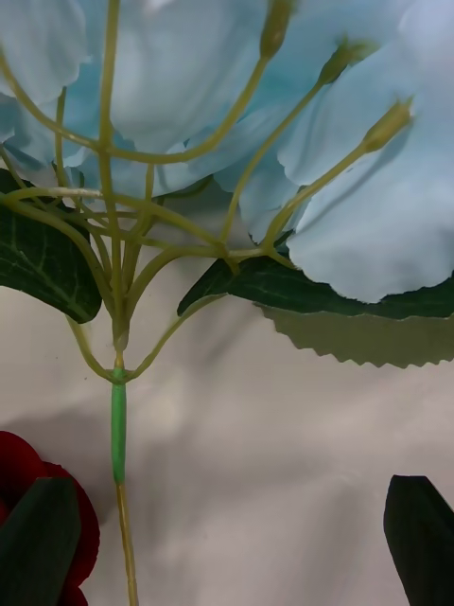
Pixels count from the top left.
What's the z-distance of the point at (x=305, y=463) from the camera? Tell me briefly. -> Somewhere near 12.5 centimetres.
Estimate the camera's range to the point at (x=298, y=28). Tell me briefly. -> The camera is 6.2 centimetres from the point at (x=298, y=28).
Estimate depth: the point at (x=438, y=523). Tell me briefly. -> Somewhere near 7.7 centimetres.
